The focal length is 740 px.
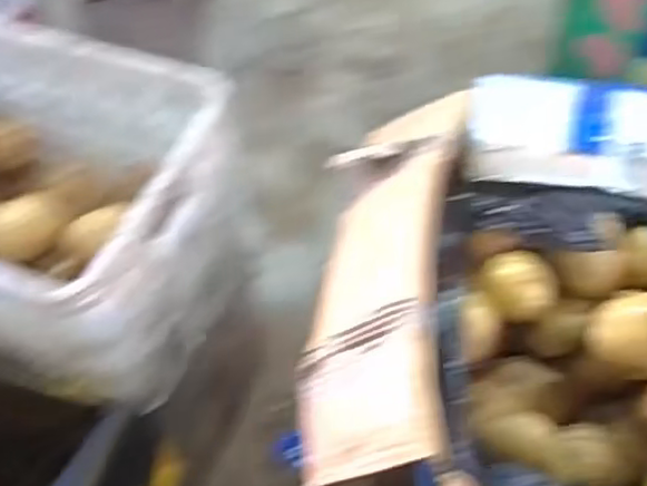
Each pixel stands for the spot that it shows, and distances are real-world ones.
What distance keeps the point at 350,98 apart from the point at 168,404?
64.8cm

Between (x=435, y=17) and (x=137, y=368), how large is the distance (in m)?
1.276

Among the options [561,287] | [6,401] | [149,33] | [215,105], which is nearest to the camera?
[561,287]

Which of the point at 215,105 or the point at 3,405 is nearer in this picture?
the point at 3,405

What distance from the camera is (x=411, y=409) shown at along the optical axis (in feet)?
1.989

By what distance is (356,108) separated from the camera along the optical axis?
4.420 ft

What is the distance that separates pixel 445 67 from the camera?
1.349 m

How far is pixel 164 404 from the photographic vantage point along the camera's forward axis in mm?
950

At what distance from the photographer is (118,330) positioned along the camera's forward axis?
84.7 cm

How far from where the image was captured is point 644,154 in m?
0.748

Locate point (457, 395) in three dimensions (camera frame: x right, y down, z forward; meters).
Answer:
(0.116, 0.131, 0.623)

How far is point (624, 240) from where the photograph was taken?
27.77 inches

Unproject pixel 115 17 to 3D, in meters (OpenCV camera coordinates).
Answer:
(-0.449, -0.489, 1.676)

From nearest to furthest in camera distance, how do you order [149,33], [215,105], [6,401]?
[6,401] → [215,105] → [149,33]

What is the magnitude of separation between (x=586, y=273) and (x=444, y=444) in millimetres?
238

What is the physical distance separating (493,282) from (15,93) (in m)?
0.777

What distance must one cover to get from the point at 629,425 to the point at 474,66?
0.841 m

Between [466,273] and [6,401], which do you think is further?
[6,401]

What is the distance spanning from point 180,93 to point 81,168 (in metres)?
0.181

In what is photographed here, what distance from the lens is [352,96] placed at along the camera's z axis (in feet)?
4.404

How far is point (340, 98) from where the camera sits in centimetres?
133.7

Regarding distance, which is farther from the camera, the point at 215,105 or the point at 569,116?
the point at 215,105

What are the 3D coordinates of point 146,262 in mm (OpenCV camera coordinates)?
(-200, 24, 860)
